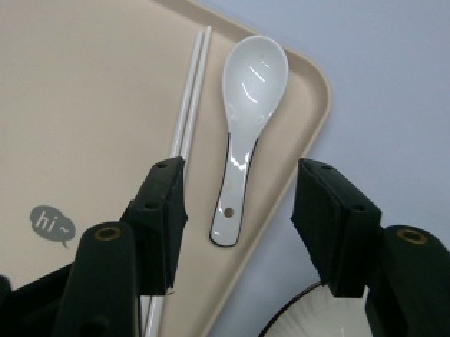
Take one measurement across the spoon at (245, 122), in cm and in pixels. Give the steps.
True size ≈ 13.7 cm
Opposite edges: (221, 245), (263, 36)
Apparent size = √((263 − 221)² + (245 − 36)²) = 213 px
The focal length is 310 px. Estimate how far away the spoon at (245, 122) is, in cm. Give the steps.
Distance = focal length × true size ÷ apparent size = 310 × 13.7 ÷ 213 = 19.9 cm
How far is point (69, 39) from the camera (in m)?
0.227
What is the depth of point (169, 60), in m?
0.223
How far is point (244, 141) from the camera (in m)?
0.195
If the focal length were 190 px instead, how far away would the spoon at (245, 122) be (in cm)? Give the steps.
Distance = focal length × true size ÷ apparent size = 190 × 13.7 ÷ 213 = 12.2 cm
